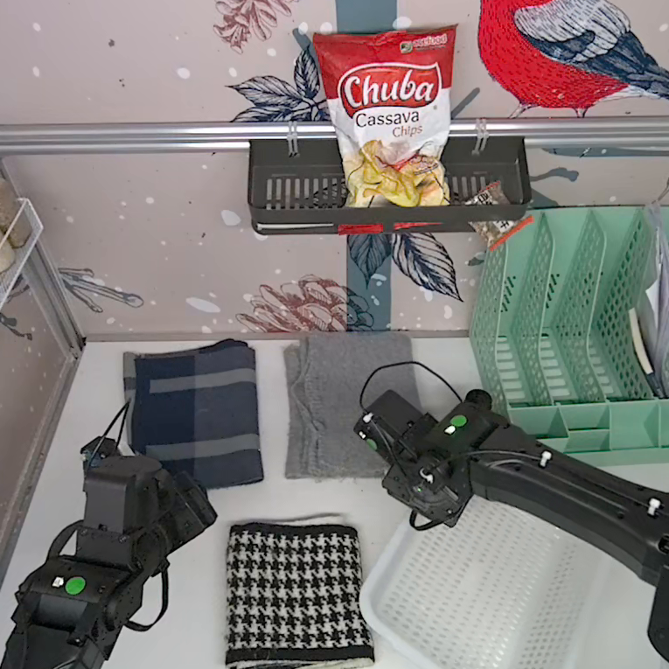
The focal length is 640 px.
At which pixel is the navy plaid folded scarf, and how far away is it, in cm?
(196, 410), 109.8 cm
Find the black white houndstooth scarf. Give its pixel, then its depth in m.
(296, 583), 0.873 m
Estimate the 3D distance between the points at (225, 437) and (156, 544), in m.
0.434
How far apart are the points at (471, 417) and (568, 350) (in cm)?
61.1
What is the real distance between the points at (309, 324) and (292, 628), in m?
0.620
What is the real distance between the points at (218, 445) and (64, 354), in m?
0.447
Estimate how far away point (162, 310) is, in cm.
124.1
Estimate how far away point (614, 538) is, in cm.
50.7
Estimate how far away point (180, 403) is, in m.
1.113
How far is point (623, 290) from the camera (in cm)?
111.2
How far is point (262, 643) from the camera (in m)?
0.820
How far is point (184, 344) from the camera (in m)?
1.227
